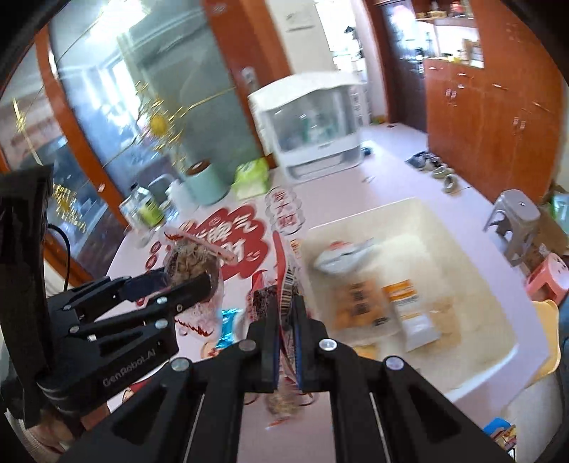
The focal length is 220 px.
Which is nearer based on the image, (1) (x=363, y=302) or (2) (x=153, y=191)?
(1) (x=363, y=302)

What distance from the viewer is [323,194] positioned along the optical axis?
22.04 inches

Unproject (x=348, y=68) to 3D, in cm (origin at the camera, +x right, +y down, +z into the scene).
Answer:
(87.2, -242.4, 216.1)

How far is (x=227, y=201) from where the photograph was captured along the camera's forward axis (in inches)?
26.87

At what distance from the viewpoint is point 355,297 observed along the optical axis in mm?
296

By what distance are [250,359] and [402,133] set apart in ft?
10.079

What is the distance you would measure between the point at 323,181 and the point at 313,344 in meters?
0.576

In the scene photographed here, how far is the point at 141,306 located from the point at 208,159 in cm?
55.0

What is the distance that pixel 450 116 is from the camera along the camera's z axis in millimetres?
1195

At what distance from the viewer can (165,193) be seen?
2.319 ft

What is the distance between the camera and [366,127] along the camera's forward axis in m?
2.622

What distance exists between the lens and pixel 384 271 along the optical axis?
0.355 metres

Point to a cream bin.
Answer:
(473, 271)

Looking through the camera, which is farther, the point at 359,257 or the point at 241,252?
the point at 241,252

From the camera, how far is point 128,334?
73 millimetres

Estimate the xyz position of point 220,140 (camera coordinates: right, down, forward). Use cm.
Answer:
(-22.9, -36.9, 68.3)

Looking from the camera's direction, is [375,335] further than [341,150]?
No

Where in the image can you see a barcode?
(289, 285)

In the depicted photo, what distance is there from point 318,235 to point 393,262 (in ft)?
0.487
